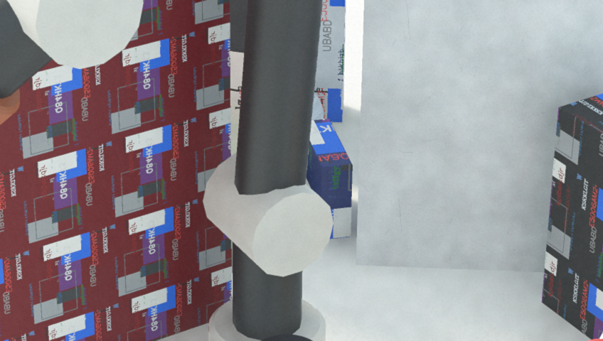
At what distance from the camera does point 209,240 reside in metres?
1.488

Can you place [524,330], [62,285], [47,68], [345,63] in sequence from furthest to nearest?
[345,63] > [524,330] > [62,285] > [47,68]

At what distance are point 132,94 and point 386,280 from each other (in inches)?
11.95

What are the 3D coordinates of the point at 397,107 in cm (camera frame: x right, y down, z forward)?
(7.5, -4.9, 152.6)

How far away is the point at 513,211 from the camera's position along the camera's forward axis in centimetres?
156.7

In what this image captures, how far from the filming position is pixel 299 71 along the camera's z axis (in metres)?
1.344

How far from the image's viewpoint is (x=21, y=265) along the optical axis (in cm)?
140.1

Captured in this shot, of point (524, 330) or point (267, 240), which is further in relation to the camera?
point (524, 330)

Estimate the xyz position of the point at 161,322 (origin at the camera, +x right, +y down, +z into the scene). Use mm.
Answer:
(-106, 116, 1498)

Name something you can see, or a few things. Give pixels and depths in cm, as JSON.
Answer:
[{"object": "box", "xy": [331, 175], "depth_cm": 160.3}]

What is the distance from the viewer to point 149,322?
1491 mm

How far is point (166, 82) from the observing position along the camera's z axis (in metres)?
1.401

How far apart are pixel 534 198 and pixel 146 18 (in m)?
0.373

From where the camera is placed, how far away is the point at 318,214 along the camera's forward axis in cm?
139.6

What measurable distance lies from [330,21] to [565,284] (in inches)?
14.65

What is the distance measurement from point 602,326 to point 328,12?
42.2cm

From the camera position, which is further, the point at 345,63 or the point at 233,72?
the point at 345,63

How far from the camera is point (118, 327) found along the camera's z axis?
1476 mm
